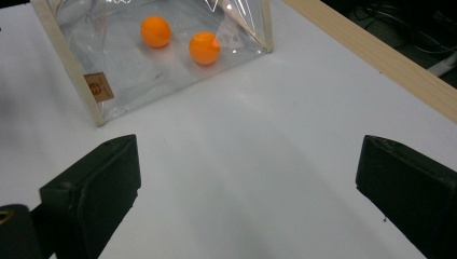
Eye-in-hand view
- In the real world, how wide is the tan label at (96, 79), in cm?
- That'd be about 1.7 cm.
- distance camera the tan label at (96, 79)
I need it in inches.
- It's about 8.9 in away.
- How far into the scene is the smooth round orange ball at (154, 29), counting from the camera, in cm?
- About 31.0 cm.
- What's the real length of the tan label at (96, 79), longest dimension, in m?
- Best guess, 0.028 m.
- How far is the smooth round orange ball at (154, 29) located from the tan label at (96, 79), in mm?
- Best guess: 123 mm.
